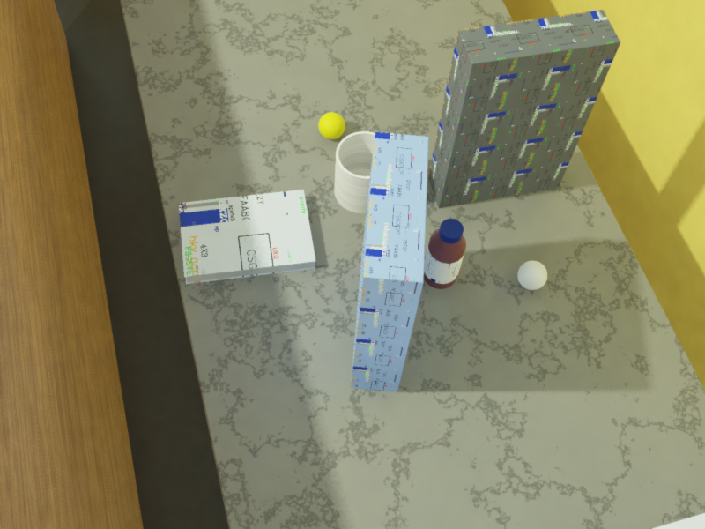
From where this photo was taken, how far away is the spot at pixel x=160, y=333 in meters?
Answer: Approximately 2.067 m
Give me the range from the camera to the box @ x=518, y=105. In meters, please.
Answer: Approximately 1.079 m
i need the depth for the book @ x=245, y=236
In meters, please.
Answer: Approximately 1.181 m
